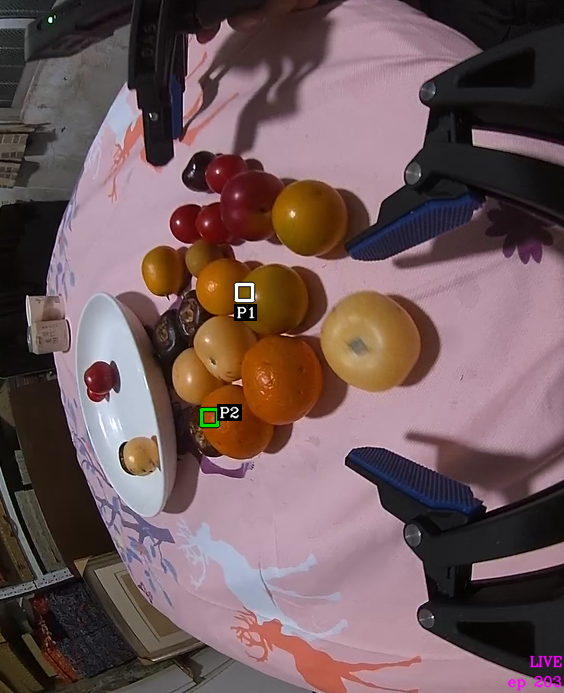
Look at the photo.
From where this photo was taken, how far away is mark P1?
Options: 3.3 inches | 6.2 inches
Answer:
6.2 inches
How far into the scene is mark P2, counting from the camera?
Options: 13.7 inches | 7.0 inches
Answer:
7.0 inches
